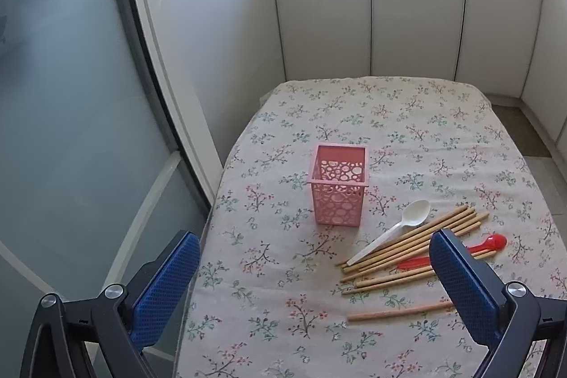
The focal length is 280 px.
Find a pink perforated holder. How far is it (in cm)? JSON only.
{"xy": [340, 168], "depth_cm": 42.1}
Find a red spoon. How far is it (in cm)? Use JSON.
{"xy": [497, 241], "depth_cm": 35.0}
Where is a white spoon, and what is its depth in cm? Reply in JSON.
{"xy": [417, 210], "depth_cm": 41.1}
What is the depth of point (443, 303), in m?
0.295
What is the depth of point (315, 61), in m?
1.226
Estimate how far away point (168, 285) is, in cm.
7.8
